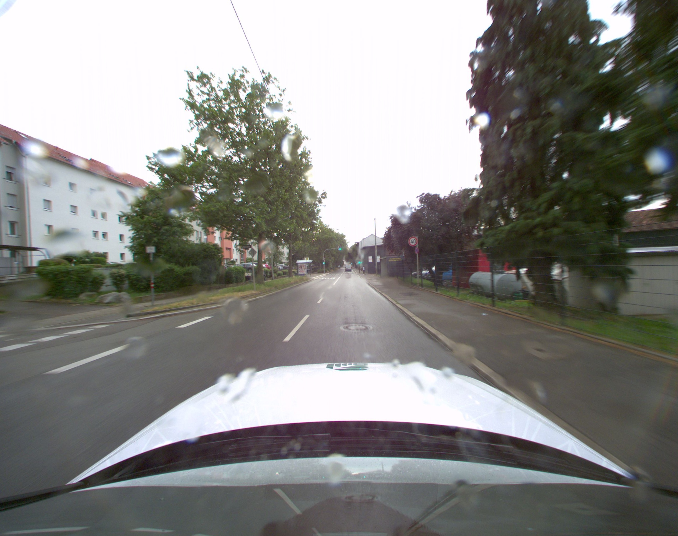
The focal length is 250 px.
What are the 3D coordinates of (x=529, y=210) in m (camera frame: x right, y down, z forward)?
(5.35, -1.59, 7.31)

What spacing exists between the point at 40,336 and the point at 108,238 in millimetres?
36906

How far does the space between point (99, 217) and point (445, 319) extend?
44581 millimetres

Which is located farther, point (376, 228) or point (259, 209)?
point (376, 228)

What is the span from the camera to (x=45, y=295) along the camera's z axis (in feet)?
46.3

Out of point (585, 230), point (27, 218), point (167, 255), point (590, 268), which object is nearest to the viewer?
point (585, 230)

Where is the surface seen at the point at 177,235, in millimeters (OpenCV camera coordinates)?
(-13524, -2441, 20598)

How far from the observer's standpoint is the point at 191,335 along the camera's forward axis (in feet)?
20.2

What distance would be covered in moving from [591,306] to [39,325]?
61.2 feet

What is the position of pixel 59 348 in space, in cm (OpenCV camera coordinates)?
(-625, 178, 559)

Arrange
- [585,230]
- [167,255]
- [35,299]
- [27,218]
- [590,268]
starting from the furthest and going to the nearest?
1. [27,218]
2. [167,255]
3. [35,299]
4. [590,268]
5. [585,230]

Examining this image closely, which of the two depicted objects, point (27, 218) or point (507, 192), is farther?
point (27, 218)

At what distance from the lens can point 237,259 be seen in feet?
245

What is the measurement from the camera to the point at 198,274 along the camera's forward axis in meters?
19.7

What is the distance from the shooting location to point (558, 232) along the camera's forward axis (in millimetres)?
6189

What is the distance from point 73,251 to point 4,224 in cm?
682

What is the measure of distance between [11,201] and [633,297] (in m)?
46.2

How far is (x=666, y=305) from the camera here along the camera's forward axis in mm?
7860

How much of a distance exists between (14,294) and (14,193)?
2133cm

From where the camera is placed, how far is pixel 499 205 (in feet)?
27.2

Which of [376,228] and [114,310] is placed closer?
[114,310]

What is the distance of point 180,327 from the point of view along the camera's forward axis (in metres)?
6.98

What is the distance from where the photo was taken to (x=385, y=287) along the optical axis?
691 inches
